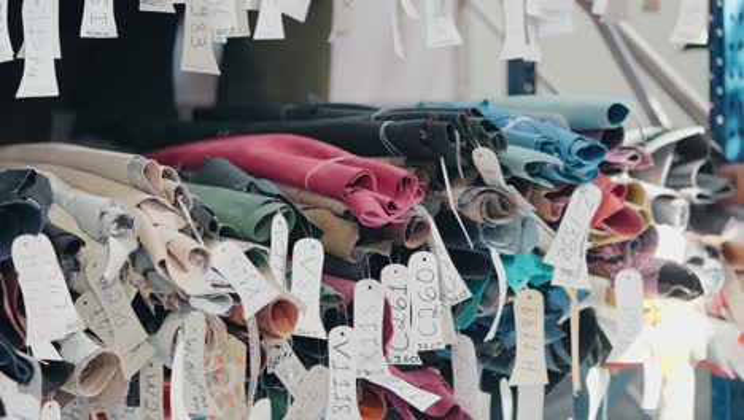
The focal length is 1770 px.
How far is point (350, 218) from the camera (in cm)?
230.5
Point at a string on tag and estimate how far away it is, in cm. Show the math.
Location: (452, 202)
Endpoints: (439, 158), (471, 248)
Size in pixels = √((471 - 439)² + (248 - 158)²) = 96 px
Physical size ≈ 12.8 cm
Depth = focal length × physical size / size in pixels = 1770 × 12.8 / 96 = 236.0 cm
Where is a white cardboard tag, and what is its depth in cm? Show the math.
Location: (43, 290)
Endpoints: (27, 236), (56, 339)
Size in pixels = √((56 - 27)² + (339 - 236)²) = 107 px
Physical size ≈ 12.1 cm
Depth = focal length × physical size / size in pixels = 1770 × 12.1 / 107 = 200.2 cm
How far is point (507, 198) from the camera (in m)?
2.368
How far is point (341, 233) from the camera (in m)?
2.280
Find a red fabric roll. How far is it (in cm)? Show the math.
Location: (312, 172)
Endpoints: (153, 153), (420, 198)
Size in pixels = √((420 - 153)² + (198 - 153)²) = 271 px
Physical size ≈ 35.9 cm
Depth = focal length × physical size / size in pixels = 1770 × 35.9 / 271 = 234.5 cm
